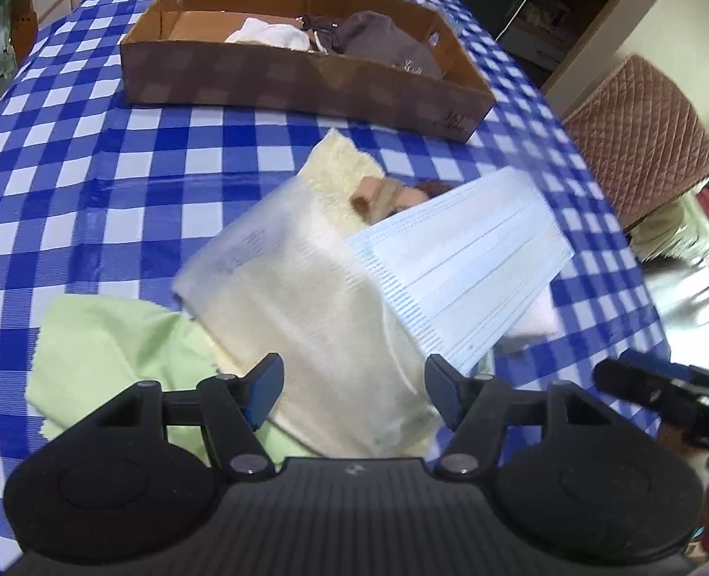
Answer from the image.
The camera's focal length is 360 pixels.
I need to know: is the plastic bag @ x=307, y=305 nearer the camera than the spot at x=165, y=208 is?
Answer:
yes
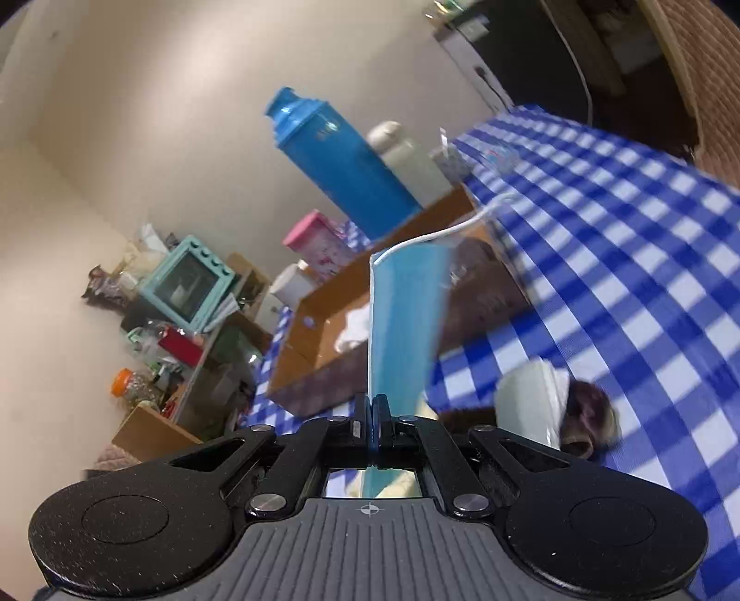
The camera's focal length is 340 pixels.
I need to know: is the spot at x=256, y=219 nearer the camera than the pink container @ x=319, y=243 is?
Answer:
no
